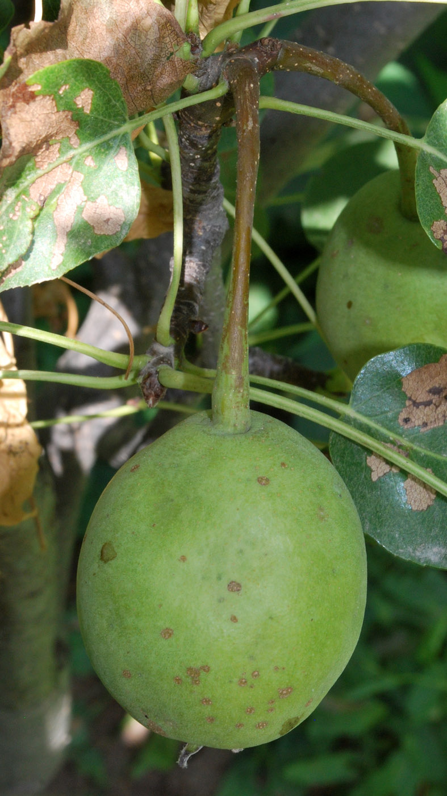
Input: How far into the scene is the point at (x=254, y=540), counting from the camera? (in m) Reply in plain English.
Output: The point at (x=254, y=540) is at a depth of 0.177 meters.
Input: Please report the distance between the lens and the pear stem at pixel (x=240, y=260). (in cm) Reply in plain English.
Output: Measured from the camera, the pear stem at pixel (x=240, y=260) is 18.5 centimeters away.
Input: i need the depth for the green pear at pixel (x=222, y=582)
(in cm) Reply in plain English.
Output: The green pear at pixel (x=222, y=582) has a depth from the camera of 17.5 centimeters.
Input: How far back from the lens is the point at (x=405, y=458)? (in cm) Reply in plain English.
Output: The camera sees the point at (x=405, y=458) at a depth of 20.8 centimeters.
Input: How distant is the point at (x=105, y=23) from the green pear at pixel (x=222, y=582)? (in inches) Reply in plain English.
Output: The green pear at pixel (x=222, y=582) and the point at (x=105, y=23) are 4.0 inches apart.
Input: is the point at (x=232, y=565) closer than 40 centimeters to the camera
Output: Yes
